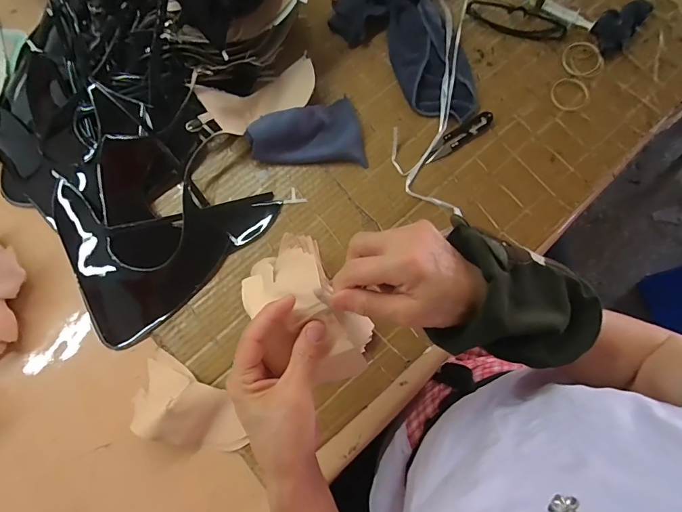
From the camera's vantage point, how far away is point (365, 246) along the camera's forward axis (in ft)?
0.99

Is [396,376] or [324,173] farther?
[324,173]

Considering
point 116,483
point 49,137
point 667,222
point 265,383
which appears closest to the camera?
point 265,383

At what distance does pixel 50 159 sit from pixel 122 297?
0.19 meters

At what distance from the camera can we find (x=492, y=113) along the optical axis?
515mm

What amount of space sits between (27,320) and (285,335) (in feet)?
1.23

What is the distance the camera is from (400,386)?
45.0 cm

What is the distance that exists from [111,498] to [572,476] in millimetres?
458

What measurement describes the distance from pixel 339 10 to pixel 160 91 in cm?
26.1

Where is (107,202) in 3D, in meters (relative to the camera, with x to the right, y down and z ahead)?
(-0.285, -0.066, 0.478)

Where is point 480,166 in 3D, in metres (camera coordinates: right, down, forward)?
(0.179, -0.115, 0.502)

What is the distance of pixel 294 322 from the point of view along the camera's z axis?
0.31 m

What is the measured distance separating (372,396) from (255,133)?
1.112 ft

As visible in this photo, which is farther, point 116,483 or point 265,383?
point 116,483

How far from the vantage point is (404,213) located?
1.629ft

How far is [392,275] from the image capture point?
284 millimetres

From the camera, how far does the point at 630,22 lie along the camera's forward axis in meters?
0.51

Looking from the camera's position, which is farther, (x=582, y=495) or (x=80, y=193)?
(x=80, y=193)

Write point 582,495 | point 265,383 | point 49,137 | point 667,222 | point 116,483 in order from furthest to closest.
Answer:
1. point 667,222
2. point 49,137
3. point 116,483
4. point 265,383
5. point 582,495

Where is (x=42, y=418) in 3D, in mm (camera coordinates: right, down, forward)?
(-345, 188, 453)

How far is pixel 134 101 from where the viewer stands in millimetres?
456

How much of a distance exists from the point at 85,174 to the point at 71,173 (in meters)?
0.02

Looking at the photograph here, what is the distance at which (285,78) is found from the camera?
50.3 centimetres
